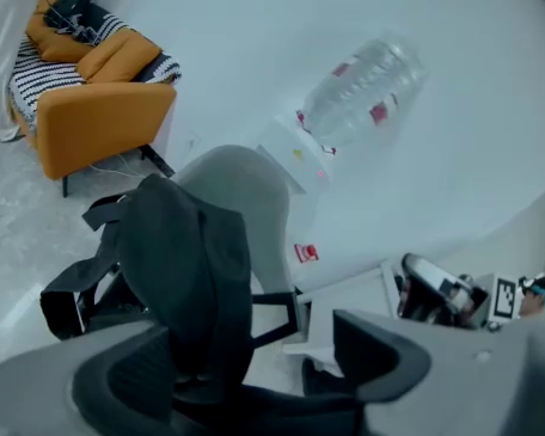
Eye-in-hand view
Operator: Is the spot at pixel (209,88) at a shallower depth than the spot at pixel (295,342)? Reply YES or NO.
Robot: YES
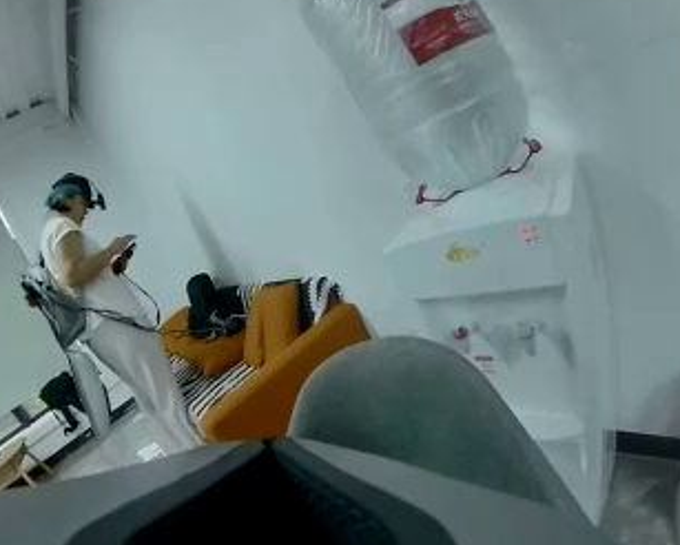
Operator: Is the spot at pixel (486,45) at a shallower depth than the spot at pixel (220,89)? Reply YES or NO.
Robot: YES
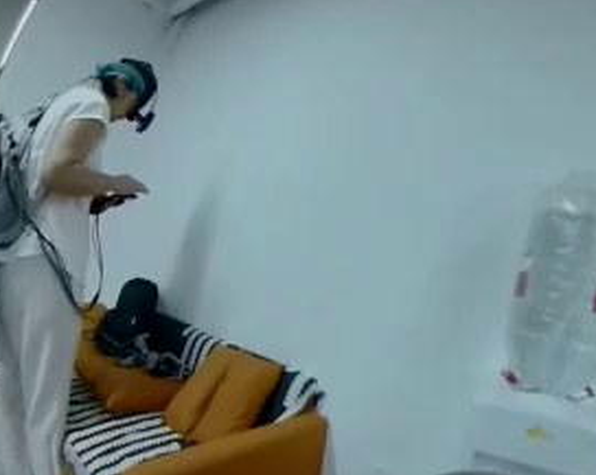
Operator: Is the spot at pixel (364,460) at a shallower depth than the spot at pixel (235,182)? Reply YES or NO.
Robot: YES
